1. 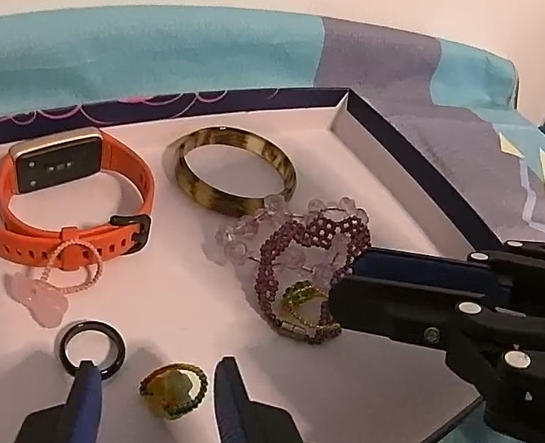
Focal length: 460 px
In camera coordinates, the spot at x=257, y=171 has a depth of 23.7 centimeters.
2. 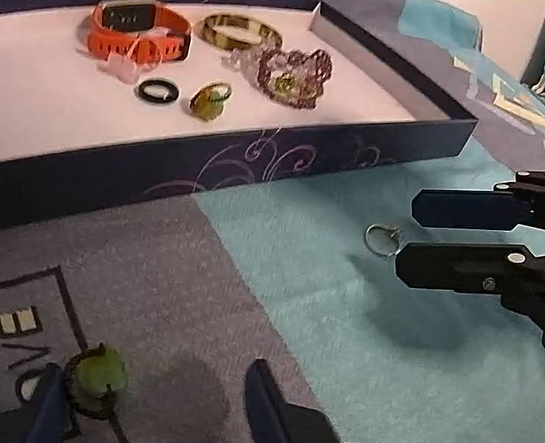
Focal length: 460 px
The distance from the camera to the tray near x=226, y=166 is 18.8 centimeters.
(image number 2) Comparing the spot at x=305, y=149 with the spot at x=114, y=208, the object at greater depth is the spot at x=305, y=149.
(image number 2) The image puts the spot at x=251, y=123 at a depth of 24.3 centimeters.
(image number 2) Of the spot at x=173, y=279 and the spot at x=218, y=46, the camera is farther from the spot at x=218, y=46.
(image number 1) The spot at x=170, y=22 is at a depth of 27.3 centimeters.
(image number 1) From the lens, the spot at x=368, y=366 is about 17.3 centimeters away.
